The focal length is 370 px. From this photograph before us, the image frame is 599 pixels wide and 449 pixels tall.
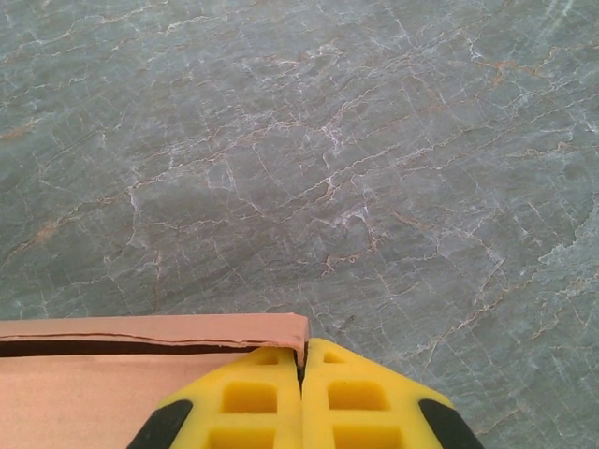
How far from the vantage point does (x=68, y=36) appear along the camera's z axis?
1.083 feet

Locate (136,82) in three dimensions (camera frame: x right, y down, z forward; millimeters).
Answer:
(-139, -115, 301)

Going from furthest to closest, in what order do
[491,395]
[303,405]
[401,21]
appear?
[401,21]
[491,395]
[303,405]

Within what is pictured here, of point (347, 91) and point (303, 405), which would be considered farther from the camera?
point (347, 91)

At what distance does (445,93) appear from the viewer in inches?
11.06

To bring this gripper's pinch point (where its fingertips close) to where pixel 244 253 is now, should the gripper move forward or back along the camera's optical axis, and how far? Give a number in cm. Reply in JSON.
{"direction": "forward", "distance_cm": 14.0}

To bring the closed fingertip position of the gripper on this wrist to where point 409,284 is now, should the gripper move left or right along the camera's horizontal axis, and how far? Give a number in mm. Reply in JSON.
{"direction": "right", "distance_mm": 63}

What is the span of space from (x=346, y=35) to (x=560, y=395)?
0.973 ft

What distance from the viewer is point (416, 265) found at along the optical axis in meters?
0.224

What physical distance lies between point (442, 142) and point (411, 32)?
117mm

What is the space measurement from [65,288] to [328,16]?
0.985 feet

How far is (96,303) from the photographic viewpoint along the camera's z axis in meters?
0.224

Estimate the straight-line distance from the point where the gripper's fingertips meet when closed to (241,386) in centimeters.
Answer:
2.6

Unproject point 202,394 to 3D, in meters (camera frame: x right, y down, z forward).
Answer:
(-0.018, 0.031, 0.066)

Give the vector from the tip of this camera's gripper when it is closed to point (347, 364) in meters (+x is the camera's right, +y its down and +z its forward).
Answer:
(0.009, -0.005, -0.017)

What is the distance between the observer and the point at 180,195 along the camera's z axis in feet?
0.833

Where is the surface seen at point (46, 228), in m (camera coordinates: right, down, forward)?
(-0.176, 0.005, 0.248)

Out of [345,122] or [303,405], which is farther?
[345,122]

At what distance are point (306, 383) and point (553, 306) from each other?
202mm

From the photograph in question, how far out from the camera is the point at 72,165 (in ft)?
0.884

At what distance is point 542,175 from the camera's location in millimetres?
246

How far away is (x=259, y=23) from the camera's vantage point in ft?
1.066

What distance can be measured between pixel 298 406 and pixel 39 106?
0.341 meters

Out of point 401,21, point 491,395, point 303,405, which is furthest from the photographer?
point 401,21

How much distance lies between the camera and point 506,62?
29.1 cm

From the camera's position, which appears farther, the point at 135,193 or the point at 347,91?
the point at 347,91

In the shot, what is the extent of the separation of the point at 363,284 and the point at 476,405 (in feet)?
0.281
